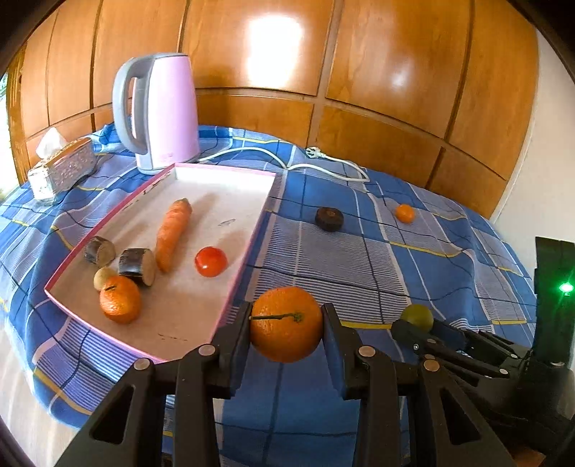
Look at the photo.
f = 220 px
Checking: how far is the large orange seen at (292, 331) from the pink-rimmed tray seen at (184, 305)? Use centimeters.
I get 11.8 cm.
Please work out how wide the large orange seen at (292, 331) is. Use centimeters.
I'd say 3.5 cm.
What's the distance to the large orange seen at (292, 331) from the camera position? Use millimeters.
Its depth is about 96 mm.
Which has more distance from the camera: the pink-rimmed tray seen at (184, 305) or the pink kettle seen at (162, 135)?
The pink kettle sits farther back.
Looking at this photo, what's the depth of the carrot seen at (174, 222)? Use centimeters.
It's about 21.6 cm away.
